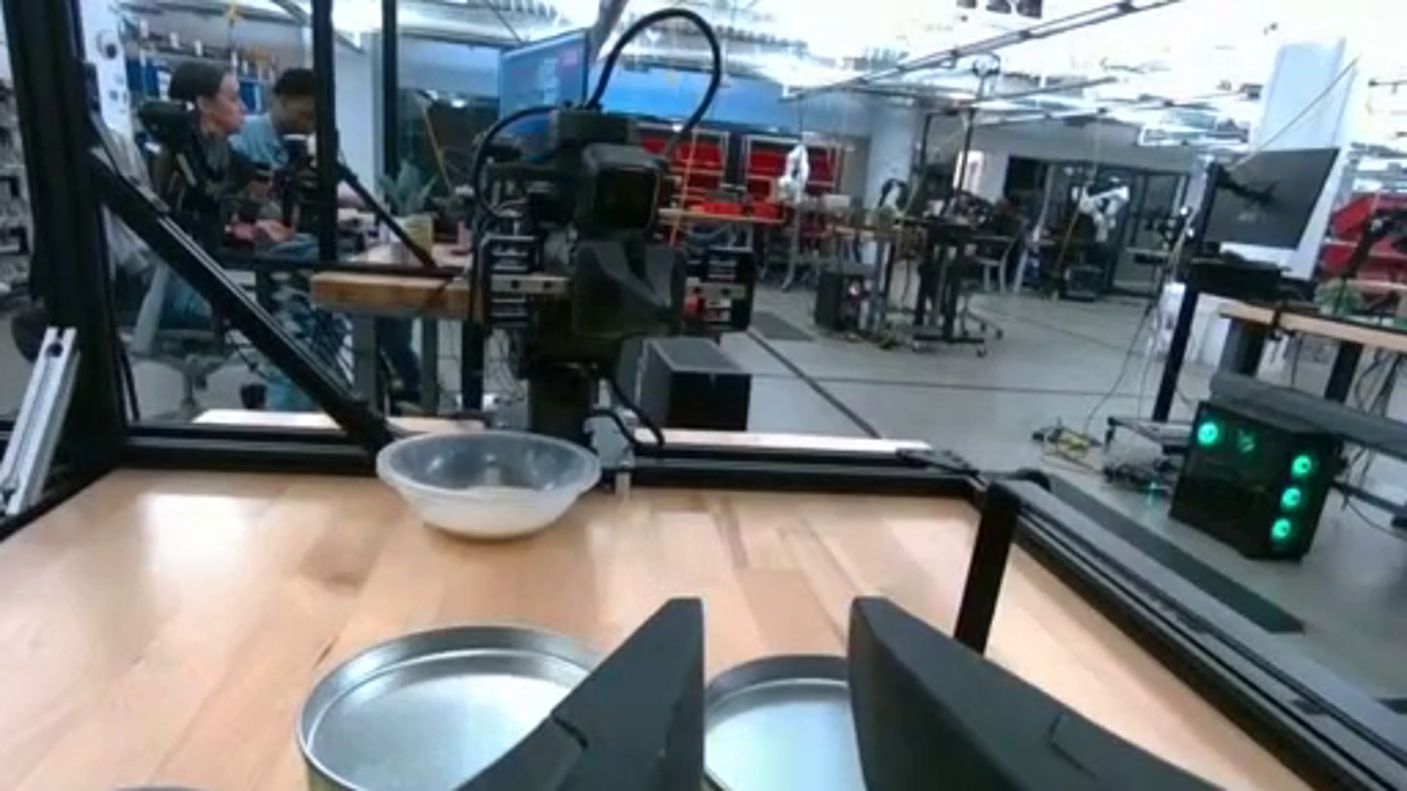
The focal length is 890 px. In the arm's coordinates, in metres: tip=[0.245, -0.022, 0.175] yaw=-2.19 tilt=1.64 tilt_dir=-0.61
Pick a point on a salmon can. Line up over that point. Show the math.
Salmon can: pixel (424, 709)
Spot straight below the gripper: below the image
Gap right in the image ≈ -0.064 m
Gap up in the image ≈ 0.062 m
Image right, in the arm's axes = (cos(yaw), sin(yaw)) = (cos(-2.19), sin(-2.19)) = (-0.580, -0.814)
Image up, in the arm's axes = (-sin(yaw), cos(yaw)) = (0.814, -0.580)
Move = gap right * image right + gap up * image up = -0.064 * (-0.580, -0.814) + 0.062 * (0.814, -0.580) = (0.088, 0.016) m
New position = tip + move = (0.245, -0.022) + (0.088, 0.016) = (0.333, -0.006) m
Distance to move = sqrt(0.088^2 + 0.016^2) = 0.089 m
Lined up to begin with (within 0.02 m)? 0.089 >= 0.02, so no
